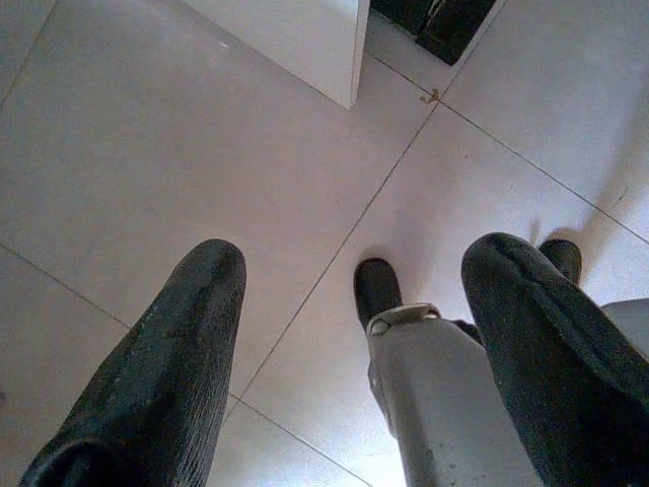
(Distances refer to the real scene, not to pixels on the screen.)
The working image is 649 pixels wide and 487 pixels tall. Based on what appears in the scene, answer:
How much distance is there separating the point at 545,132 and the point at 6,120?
2.687ft

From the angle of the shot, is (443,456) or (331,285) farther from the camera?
(331,285)

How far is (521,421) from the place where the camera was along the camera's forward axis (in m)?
0.081

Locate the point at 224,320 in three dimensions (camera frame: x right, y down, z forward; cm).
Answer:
(-2.1, 1.6, 8.3)

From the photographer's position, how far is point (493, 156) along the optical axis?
0.607 metres

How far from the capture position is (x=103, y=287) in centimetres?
64.2

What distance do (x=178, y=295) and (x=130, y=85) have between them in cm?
65.7

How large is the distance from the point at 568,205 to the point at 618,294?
15.8cm

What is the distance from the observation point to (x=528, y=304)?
0.246ft

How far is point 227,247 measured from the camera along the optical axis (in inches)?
3.92

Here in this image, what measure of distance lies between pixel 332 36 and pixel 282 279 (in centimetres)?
36.0

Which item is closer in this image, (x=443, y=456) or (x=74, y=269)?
(x=443, y=456)

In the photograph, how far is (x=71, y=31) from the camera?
620 millimetres

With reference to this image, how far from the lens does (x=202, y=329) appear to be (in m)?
0.069

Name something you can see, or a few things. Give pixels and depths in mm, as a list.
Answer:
- pale tiled floor (204, 152): 619 mm

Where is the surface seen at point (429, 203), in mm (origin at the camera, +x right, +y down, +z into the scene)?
(151, -58, 615)

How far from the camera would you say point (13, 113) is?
0.636 metres
